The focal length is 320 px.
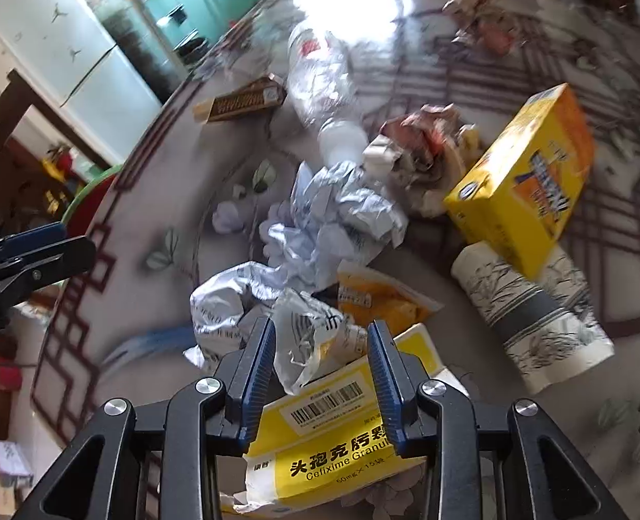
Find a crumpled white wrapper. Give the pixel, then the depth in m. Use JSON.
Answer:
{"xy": [310, 335], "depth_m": 0.139}

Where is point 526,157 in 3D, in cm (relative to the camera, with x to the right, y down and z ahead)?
(10.6, -5.1, 13.0)

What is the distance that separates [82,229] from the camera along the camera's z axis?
0.48 meters

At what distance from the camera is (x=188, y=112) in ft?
1.05

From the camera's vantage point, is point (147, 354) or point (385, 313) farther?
point (147, 354)

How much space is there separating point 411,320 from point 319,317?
0.06 m

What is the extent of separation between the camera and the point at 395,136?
174mm

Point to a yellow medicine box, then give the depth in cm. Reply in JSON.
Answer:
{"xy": [330, 442], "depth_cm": 13.4}

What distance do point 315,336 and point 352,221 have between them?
0.192 ft

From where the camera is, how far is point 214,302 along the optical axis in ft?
0.49

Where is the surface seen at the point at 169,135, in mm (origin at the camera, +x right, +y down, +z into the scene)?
(-171, -141, 311)

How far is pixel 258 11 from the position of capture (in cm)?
41.4

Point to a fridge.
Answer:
(60, 49)

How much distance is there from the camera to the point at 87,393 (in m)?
0.21

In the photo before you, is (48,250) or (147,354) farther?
(147,354)

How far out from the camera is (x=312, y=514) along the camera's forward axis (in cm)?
14.2

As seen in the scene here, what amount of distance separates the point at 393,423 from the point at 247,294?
0.327 ft

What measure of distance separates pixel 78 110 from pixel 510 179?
1.78m

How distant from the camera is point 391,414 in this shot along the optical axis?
0.256ft

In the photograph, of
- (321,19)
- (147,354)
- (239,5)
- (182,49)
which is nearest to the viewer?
(147,354)
